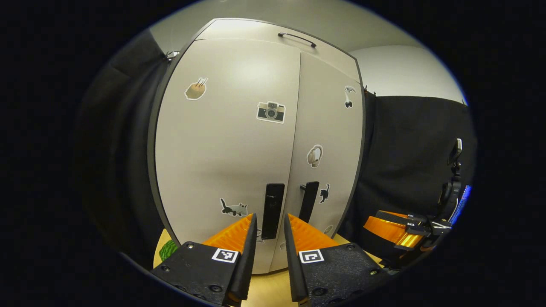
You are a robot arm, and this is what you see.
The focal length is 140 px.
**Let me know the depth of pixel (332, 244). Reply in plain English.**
About 7.6 cm from the camera.

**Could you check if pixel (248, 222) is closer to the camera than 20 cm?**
Yes

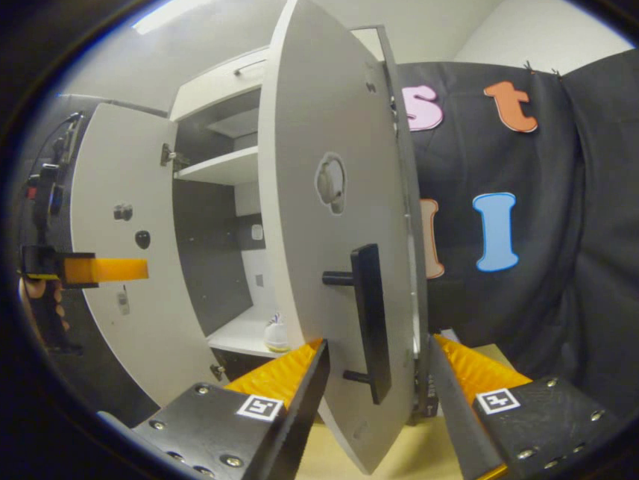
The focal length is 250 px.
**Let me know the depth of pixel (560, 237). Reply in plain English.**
About 51.2 cm from the camera.

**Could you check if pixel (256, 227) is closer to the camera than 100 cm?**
Yes

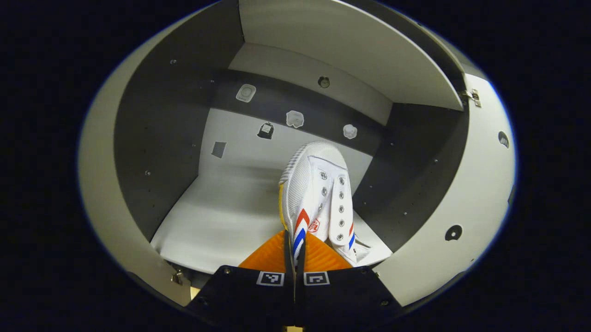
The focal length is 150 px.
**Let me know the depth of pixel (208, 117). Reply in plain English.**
About 29.0 cm from the camera.

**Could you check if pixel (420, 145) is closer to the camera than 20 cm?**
No

